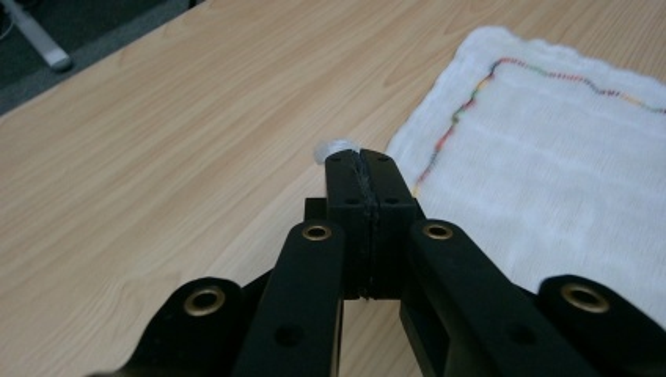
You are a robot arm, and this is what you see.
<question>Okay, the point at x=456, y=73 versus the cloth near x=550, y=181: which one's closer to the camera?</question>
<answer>cloth near x=550, y=181</answer>
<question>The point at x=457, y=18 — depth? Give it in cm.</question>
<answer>27.3</answer>
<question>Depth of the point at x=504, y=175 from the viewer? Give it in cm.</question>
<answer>19.5</answer>
